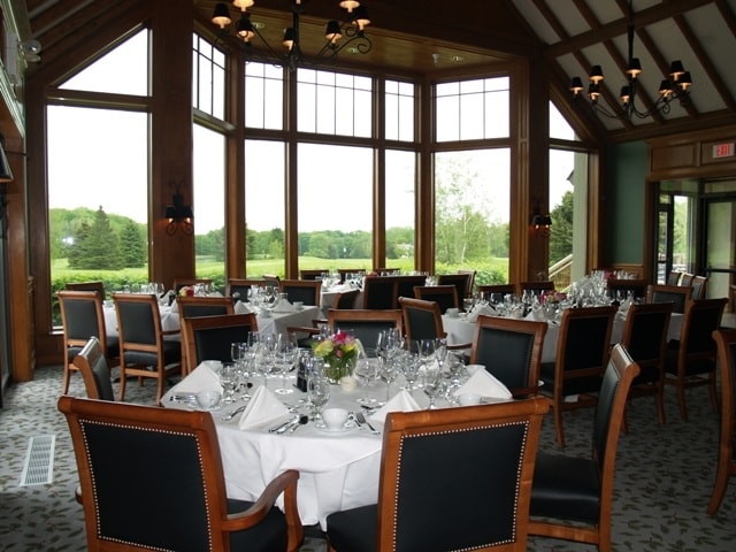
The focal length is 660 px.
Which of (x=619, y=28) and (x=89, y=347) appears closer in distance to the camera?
(x=89, y=347)

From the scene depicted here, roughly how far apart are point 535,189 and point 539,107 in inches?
58.1

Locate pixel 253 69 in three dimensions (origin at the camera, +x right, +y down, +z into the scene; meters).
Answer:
(-1.85, -3.34, 10.71)

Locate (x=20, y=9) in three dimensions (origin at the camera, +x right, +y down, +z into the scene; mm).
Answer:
(-2966, -2270, 5641)

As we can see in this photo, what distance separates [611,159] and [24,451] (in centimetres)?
1198

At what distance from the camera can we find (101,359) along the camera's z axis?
286 cm

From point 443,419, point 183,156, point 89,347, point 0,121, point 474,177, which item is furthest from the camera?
point 474,177

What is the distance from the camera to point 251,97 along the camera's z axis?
35.1ft

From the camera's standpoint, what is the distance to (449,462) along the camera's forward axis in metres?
1.98

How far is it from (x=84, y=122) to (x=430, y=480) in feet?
25.6

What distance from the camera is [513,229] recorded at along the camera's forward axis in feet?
39.9

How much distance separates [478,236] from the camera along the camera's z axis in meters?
12.4

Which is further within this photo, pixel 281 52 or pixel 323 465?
pixel 281 52

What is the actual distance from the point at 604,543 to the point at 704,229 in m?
10.4

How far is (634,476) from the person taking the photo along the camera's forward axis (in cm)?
422

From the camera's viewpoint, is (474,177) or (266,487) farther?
(474,177)

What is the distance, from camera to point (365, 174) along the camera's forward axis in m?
11.9

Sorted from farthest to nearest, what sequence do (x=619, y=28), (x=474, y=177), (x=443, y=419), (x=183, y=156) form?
(x=474, y=177), (x=619, y=28), (x=183, y=156), (x=443, y=419)

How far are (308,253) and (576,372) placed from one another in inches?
283

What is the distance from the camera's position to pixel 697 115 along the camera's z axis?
11.5 meters

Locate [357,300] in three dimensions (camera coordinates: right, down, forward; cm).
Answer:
(-14, 32, 856)

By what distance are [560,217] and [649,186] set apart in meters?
1.71

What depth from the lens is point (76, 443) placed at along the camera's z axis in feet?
6.80
